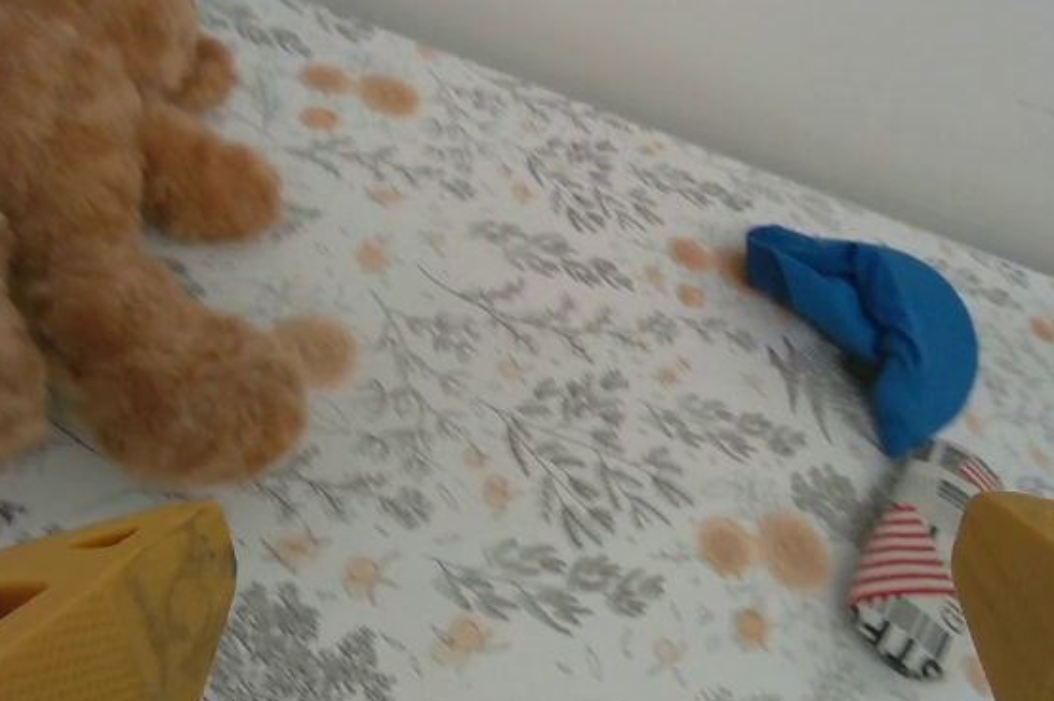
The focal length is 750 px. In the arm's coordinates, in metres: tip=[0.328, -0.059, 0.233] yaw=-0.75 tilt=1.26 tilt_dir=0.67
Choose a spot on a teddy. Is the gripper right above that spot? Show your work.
Teddy: pixel (109, 180)
Spot straight below the gripper: below the picture
Gap right in the picture ≈ -0.135 m
Gap up in the picture ≈ 0.189 m
Picture right, in the arm's axes = (cos(yaw), sin(yaw)) = (cos(-0.75), sin(-0.75)) = (0.732, -0.682)
Picture up, in the arm's axes = (-sin(yaw), cos(yaw)) = (0.682, 0.732)
Move = gap right * picture right + gap up * picture up = -0.135 * (0.732, -0.682) + 0.189 * (0.682, 0.732) = (0.030, 0.230) m
New position = tip + move = (0.328, -0.059) + (0.030, 0.230) = (0.358, 0.171) m
Length of the move = sqrt(0.030^2 + 0.230^2) = 0.232 m
Lined up (within 0.02 m)? 0.232 >= 0.02, so no
